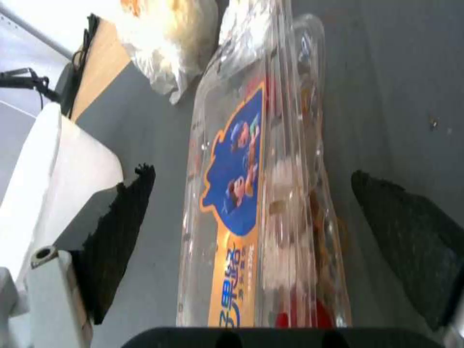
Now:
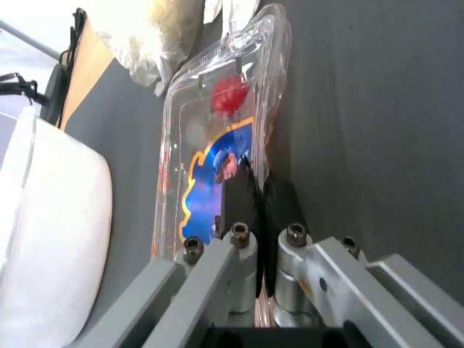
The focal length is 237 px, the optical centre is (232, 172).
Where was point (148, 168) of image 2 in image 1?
[161, 168]
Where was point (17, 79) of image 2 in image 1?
[30, 75]
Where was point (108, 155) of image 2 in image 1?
[121, 155]
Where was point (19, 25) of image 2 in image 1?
[35, 22]
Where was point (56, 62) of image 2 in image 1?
[68, 60]
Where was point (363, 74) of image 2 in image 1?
[354, 104]
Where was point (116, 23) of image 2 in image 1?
[142, 38]
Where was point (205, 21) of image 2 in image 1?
[220, 42]
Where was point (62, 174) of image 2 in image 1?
[82, 168]
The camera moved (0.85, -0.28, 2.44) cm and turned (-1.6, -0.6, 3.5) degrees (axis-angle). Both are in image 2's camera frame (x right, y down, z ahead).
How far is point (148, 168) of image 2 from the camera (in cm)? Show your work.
Same point in image 1: (161, 168)
Lens distortion: small
Without the rotation = (161, 168) rotated by (1.6, 0.6, -3.5) degrees = (163, 166)
Disparity in x = 163 - 148 = 15 px
Pixels from centre = 163 - 232 = -69 px
Depth = (focal length · move right - pixels from centre · move ahead) / disparity = (237 · 0.85 - (-69) · 2.44) / 15 = (201.45 - (-168.36)) / 15 = 369.81 / 15 = 24.7 cm
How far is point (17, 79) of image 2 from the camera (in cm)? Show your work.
Same point in image 1: (30, 75)
Lens distortion: small, but non-square pixels can throw off triangulation
Estimated depth ≈ 63.4 cm
